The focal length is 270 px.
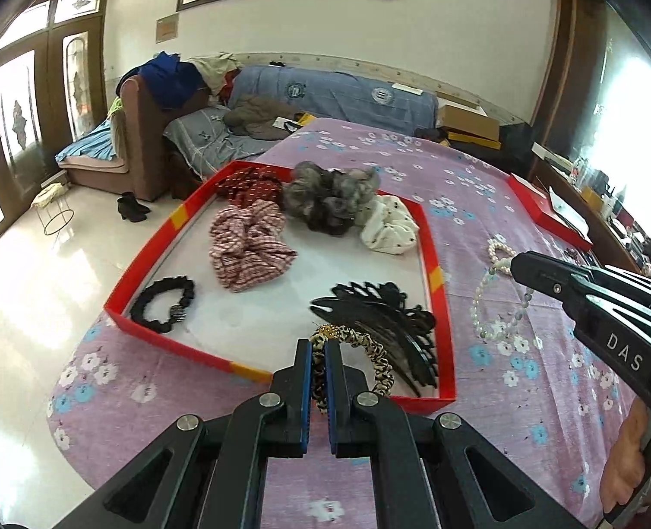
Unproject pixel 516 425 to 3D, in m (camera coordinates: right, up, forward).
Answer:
(0.172, -0.139, 0.157)

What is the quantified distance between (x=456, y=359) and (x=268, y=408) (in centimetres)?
19.4

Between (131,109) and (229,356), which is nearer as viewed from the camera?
(229,356)

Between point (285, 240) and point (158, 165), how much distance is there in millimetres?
1691

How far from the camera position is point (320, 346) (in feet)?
0.397

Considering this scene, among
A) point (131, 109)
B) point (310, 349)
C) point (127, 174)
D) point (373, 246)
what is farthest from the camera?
point (127, 174)

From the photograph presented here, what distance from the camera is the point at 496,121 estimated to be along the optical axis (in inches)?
41.88

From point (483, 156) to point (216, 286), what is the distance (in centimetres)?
142.8

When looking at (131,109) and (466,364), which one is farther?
(131,109)

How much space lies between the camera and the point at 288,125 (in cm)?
147.0

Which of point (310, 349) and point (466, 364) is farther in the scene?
point (466, 364)

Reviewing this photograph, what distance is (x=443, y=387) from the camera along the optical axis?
167 millimetres

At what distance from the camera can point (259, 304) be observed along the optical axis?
0.669 ft

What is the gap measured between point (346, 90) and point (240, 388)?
5.785 feet

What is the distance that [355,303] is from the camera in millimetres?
188

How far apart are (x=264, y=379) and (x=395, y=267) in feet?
0.570

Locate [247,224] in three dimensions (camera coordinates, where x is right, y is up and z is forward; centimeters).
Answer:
(-6.9, 3.6, 22.7)

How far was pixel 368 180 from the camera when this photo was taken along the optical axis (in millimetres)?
265

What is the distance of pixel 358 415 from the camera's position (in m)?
0.071

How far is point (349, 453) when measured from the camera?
0.063 metres

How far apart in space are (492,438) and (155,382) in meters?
0.264

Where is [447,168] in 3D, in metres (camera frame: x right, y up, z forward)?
(0.295, 0.236, 0.567)

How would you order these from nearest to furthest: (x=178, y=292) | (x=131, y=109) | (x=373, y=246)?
(x=178, y=292), (x=373, y=246), (x=131, y=109)
